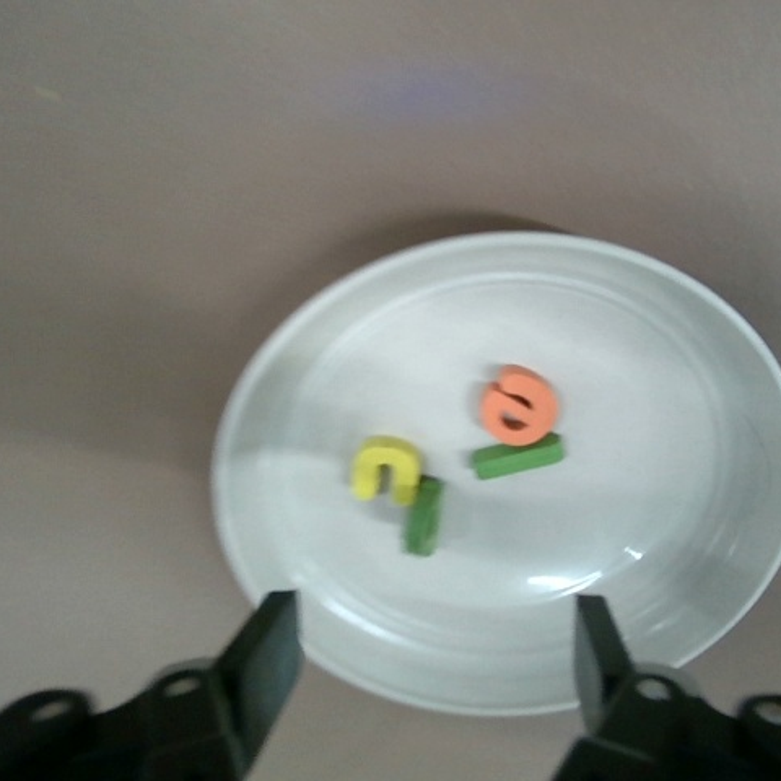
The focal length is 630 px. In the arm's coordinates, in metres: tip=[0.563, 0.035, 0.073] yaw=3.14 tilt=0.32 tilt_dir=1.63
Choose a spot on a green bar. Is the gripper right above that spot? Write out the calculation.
Green bar: pixel (519, 456)
Spot straight below the gripper: (445, 469)
Error right in the picture ≈ 0.027 m
Error up in the picture ≈ 0.008 m
Picture right, in the arm's axes = (cos(yaw), sin(yaw)) = (cos(3.14), sin(3.14)) = (-1.000, 0.002)
Picture up, in the arm's axes = (-sin(yaw), cos(yaw)) = (-0.002, -1.000)
Move = error right · picture right + error up · picture up = 0.027 · (-1.000, 0.002) + 0.008 · (-0.002, -1.000) = (-0.027, -0.008) m
Target = tip + move = (0.563, 0.035) + (-0.027, -0.008) = (0.536, 0.027) m
Length of the move = √((-0.027)² + (-0.008)²) = 0.028 m
Lined up (within 0.02 m)? 0.028 ≥ 0.02, so no
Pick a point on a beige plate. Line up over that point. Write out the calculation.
Beige plate: pixel (689, 375)
Spot straight below the gripper: (445, 469)
Error right in the picture ≈ 0.084 m
Error up in the picture ≈ 0.038 m
Picture right, in the arm's axes = (cos(yaw), sin(yaw)) = (cos(3.14), sin(3.14)) = (-1.000, 0.002)
Picture up, in the arm's axes = (-sin(yaw), cos(yaw)) = (-0.002, -1.000)
Move = error right · picture right + error up · picture up = 0.084 · (-1.000, 0.002) + 0.038 · (-0.002, -1.000) = (-0.084, -0.038) m
Target = tip + move = (0.563, 0.035) + (-0.084, -0.038) = (0.479, -0.003) m
Length of the move = √((-0.084)² + (-0.038)²) = 0.092 m
Lined up before moving (within 0.02 m)? 0.092 ≥ 0.02, so no
